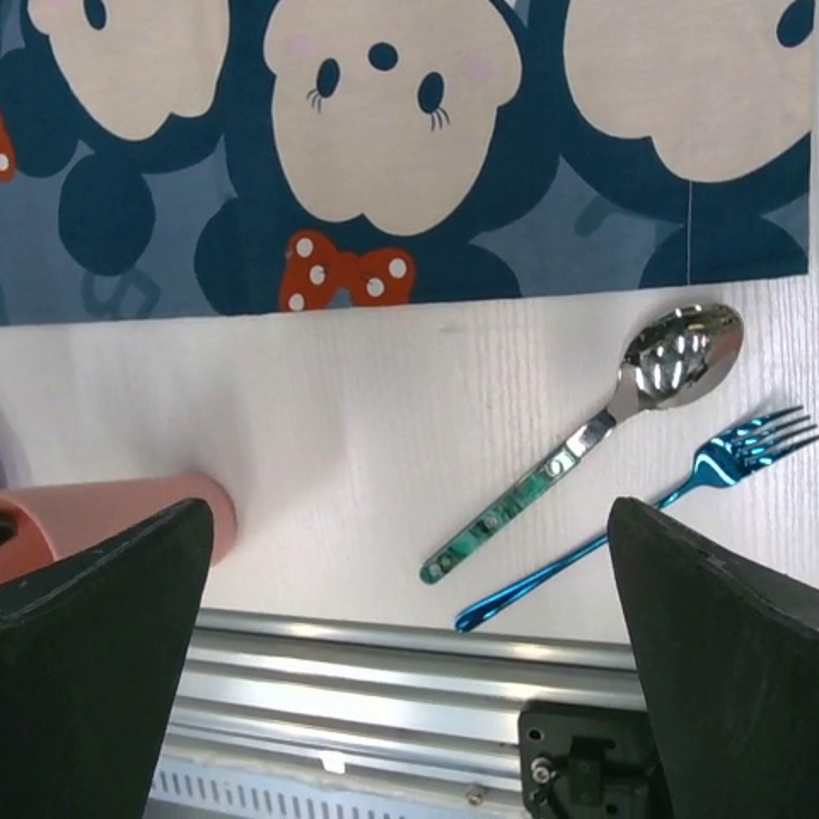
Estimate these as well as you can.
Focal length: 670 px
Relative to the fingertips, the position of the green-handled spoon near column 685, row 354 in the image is higher.
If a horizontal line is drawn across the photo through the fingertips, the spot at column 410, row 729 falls below it.
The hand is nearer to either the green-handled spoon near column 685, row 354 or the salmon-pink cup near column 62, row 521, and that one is the green-handled spoon.
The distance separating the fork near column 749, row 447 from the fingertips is 0.225 metres.
